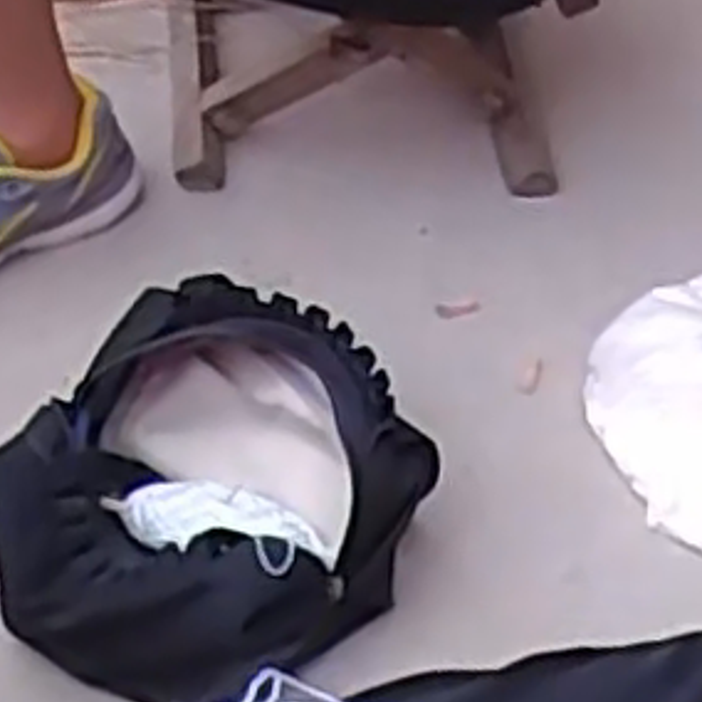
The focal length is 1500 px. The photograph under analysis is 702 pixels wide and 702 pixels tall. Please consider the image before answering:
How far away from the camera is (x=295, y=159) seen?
109.3 cm

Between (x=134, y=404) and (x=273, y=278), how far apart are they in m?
0.182

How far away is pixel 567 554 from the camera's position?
887 mm

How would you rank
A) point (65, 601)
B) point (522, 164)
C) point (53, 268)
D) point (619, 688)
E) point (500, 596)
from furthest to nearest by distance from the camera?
point (522, 164) > point (53, 268) > point (500, 596) > point (65, 601) > point (619, 688)

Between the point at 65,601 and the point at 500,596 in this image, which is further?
the point at 500,596

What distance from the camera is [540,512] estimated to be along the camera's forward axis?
35.58 inches

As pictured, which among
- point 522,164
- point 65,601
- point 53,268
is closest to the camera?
point 65,601

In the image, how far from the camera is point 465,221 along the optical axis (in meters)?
1.077

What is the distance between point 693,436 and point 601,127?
341 mm

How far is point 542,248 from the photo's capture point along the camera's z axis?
1.073 meters

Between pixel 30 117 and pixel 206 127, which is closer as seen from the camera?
pixel 30 117

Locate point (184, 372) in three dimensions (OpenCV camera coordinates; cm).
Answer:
(-9.6, 1.2, 87.0)

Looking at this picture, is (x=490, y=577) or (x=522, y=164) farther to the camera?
(x=522, y=164)

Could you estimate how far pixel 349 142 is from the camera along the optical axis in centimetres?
110.4

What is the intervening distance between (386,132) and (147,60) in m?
0.206

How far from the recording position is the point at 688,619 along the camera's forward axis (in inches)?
34.54

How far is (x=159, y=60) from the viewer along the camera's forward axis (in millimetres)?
1168

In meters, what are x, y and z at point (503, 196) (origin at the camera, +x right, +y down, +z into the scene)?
(0.112, -0.114, 1.097)

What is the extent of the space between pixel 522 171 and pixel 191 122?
24.3 centimetres

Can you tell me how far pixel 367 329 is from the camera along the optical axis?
3.215 feet

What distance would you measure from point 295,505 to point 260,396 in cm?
6.3

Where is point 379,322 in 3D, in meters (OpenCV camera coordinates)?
(0.019, -0.019, 0.993)

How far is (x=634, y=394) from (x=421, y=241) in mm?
221
